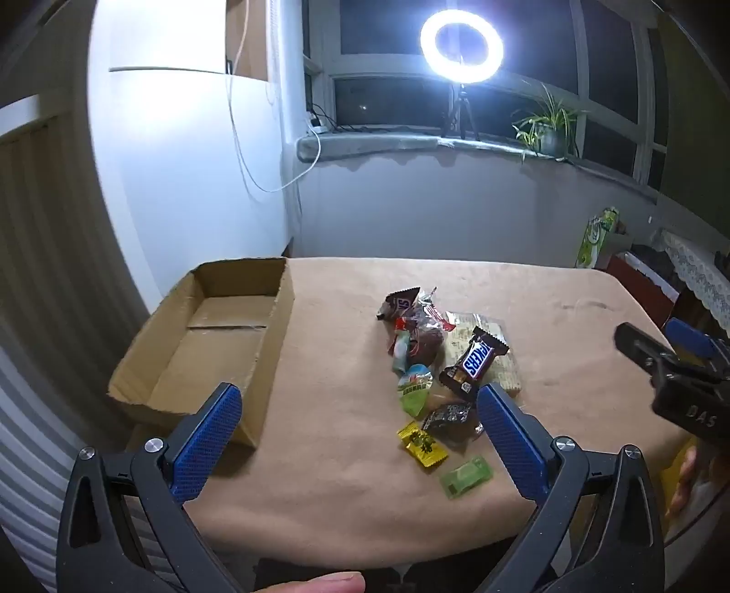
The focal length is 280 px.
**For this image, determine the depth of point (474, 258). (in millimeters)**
Estimated at 914 millimeters.

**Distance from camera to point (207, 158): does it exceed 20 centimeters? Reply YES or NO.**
YES

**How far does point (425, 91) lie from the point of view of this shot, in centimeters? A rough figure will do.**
Roughly 117 centimeters.

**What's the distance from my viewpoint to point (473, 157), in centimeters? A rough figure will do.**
It's roughly 72 centimeters from the lens.

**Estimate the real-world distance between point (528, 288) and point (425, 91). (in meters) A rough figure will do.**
~1.36 meters

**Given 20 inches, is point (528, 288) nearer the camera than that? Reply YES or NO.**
YES

